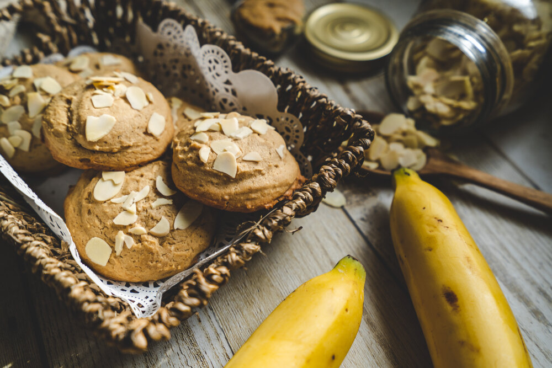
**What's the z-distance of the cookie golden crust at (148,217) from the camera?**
Around 19.9 centimeters.

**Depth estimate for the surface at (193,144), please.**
Around 19.9 centimeters.

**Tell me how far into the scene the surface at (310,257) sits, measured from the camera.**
Around 23.8 centimeters.

